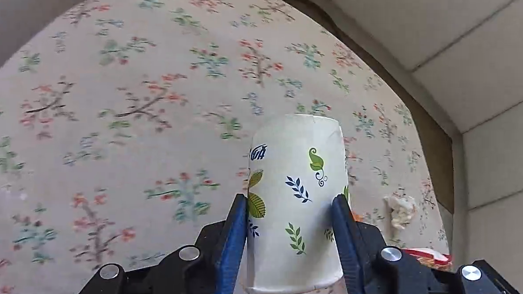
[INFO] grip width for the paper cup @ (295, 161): 3.5 cm
